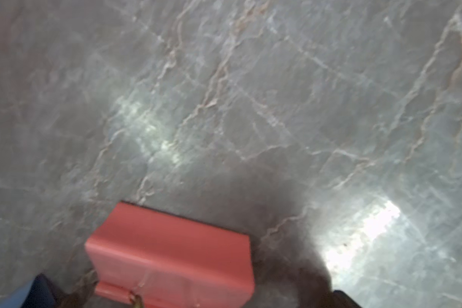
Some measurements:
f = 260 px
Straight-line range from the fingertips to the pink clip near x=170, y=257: 2.8 centimeters.
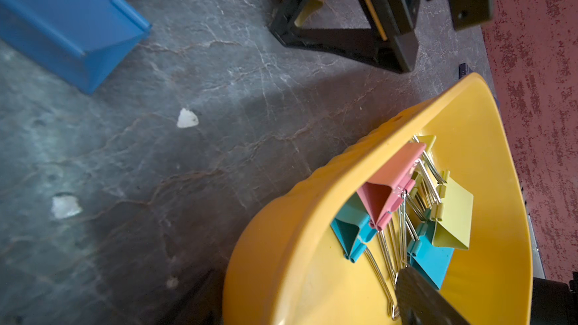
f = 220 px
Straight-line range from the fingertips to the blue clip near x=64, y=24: 11.5 centimeters.
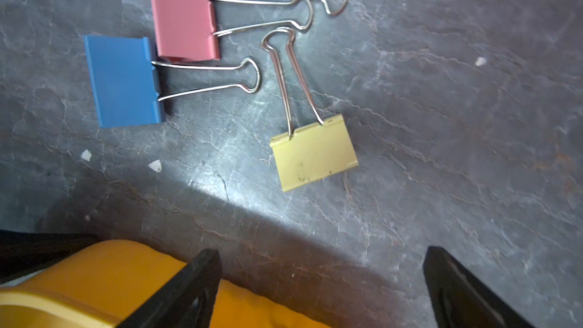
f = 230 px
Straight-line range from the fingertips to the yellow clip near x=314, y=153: 6.4 centimeters.
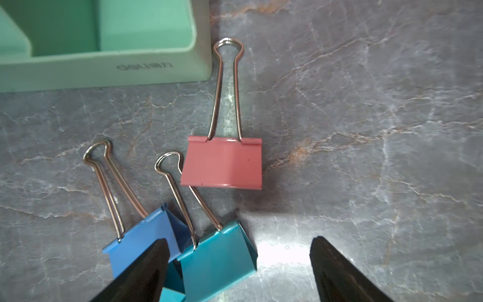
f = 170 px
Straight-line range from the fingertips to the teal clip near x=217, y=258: 3.3 centimeters.
